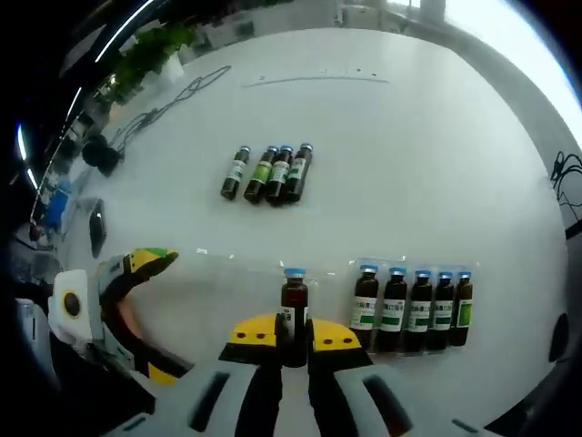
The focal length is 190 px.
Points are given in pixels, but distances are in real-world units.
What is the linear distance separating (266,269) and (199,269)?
78 millimetres

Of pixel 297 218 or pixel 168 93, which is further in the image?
pixel 168 93

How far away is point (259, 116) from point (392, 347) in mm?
326

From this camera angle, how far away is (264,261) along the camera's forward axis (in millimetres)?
173

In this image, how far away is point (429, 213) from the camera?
0.535ft

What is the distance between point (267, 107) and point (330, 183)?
0.593 ft

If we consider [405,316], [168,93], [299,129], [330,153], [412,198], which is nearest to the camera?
[405,316]

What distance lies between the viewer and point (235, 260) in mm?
177

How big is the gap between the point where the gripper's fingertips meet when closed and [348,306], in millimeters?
36

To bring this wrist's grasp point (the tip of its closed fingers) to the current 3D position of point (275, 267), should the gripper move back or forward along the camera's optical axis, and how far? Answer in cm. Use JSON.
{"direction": "forward", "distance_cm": 4.2}

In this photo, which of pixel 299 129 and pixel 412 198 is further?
pixel 299 129

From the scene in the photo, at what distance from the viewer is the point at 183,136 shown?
0.933 feet

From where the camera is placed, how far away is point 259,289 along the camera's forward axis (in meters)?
0.164

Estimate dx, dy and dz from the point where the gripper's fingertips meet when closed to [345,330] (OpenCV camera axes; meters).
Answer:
(0.011, 0.000, -0.041)

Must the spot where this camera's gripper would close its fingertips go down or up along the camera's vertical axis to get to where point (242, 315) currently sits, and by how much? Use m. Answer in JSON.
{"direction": "down", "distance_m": 0.028}

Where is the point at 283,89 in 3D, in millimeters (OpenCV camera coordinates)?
(-33, -239, 281)

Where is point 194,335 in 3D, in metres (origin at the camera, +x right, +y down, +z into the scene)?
(-0.112, 0.116, 0.153)

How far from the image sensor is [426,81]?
0.254 m

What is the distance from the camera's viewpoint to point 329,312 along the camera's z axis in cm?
14.7

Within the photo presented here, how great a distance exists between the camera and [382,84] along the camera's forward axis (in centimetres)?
25.5

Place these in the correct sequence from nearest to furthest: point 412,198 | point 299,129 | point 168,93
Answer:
1. point 412,198
2. point 299,129
3. point 168,93

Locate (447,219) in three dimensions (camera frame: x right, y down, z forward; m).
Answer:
(0.150, -0.004, 0.157)

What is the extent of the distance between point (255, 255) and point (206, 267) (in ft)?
0.187

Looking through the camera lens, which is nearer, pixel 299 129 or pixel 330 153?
pixel 330 153

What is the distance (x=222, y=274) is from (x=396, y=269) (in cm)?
15.9

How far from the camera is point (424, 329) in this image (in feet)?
0.363

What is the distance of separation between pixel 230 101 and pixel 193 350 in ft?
1.313
